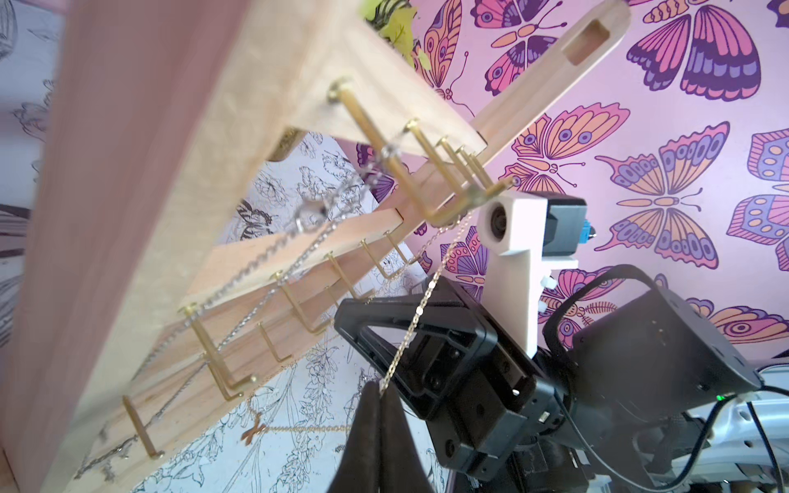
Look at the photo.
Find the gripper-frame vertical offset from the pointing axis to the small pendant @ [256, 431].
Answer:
Down by 16.1 centimetres.
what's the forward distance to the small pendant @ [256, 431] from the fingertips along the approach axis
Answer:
Around 8.4 centimetres.
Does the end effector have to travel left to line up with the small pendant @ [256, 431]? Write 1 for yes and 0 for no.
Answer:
1
